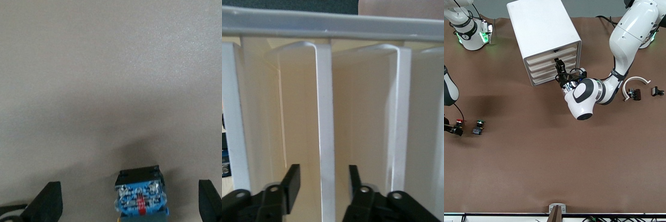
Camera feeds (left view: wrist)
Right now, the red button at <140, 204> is 15 millimeters from the gripper tips.
